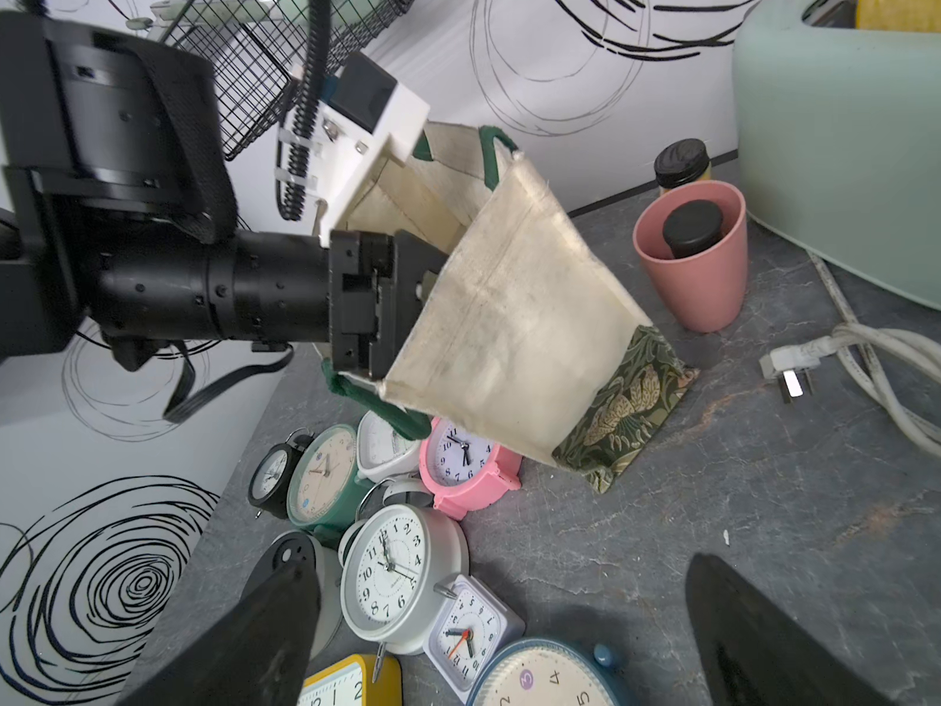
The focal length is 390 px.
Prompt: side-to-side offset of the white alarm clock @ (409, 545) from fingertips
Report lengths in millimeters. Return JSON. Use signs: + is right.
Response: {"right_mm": -86}

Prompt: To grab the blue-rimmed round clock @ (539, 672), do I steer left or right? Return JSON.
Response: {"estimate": "right"}

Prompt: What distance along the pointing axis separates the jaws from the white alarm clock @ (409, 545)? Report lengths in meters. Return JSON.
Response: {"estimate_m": 0.184}

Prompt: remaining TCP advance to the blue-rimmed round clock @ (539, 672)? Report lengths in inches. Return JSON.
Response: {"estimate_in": 3.3}

